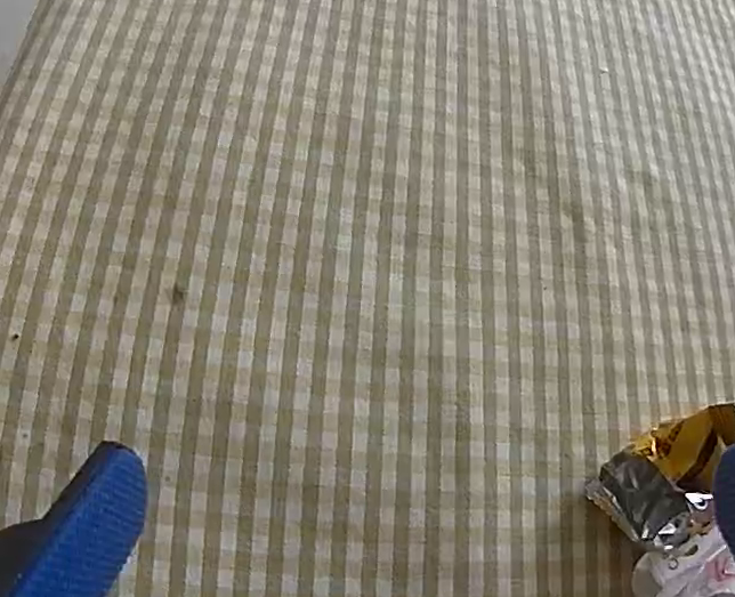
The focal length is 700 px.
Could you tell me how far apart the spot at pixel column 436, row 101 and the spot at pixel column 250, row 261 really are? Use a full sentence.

A string stretched from the spot at pixel column 436, row 101 to the spot at pixel column 250, row 261 would measure 11.2 cm.

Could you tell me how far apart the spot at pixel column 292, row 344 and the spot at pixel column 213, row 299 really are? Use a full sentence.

A string stretched from the spot at pixel column 292, row 344 to the spot at pixel column 213, row 299 would measure 3.1 cm.

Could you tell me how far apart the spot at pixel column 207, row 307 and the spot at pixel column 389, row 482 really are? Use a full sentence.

A string stretched from the spot at pixel column 207, row 307 to the spot at pixel column 389, row 482 would measure 8.5 cm.

